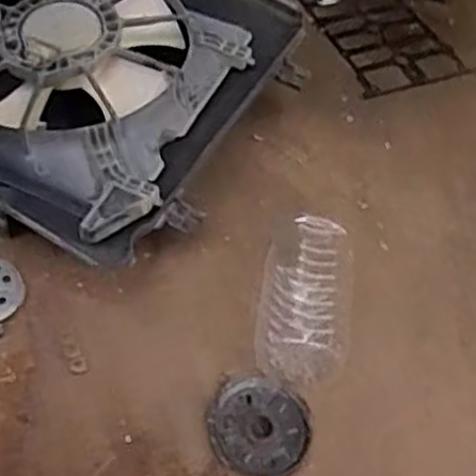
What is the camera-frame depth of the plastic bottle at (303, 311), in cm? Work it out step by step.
Edge pixels: (312, 214), (295, 385)
Physical size across the line of sight ~ 19.3 cm
Apparent size = sqrt((312 - 295)**2 + (385 - 214)**2) = 172 px
Focal length ~ 780 px
Depth = focal length * physical size / apparent size = 780 * 19.3 / 172 = 87.5 cm
